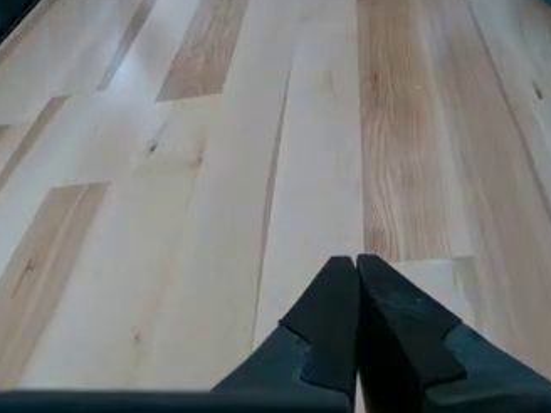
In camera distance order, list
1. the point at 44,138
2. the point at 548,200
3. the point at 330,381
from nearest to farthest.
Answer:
the point at 330,381 < the point at 548,200 < the point at 44,138

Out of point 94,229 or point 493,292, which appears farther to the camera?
point 94,229

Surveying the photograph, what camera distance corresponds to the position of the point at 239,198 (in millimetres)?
270

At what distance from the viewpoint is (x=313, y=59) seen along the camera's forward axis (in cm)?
35.1

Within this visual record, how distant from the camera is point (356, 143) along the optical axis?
0.28 meters

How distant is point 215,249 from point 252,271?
0.078 feet

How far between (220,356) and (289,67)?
0.20m

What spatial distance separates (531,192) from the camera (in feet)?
0.76

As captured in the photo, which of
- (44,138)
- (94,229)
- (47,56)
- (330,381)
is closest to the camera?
(330,381)

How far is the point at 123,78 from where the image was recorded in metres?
0.39

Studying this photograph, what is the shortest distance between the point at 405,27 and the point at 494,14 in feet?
0.19

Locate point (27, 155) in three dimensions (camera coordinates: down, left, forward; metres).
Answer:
(-0.032, 0.155, 0.344)

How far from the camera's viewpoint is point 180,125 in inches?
13.00

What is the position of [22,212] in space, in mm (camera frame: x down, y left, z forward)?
(3, 139, 302)

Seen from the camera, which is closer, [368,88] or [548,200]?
[548,200]

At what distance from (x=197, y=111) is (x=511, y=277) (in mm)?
210

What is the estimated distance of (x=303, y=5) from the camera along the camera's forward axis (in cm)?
41.1

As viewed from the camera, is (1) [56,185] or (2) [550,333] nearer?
(2) [550,333]

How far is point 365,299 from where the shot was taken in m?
0.08

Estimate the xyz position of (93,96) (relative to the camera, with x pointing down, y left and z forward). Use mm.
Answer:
(-77, 127, 380)

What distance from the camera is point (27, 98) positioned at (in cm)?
40.1

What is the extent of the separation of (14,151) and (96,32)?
159 mm

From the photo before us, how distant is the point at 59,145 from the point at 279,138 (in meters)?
0.14
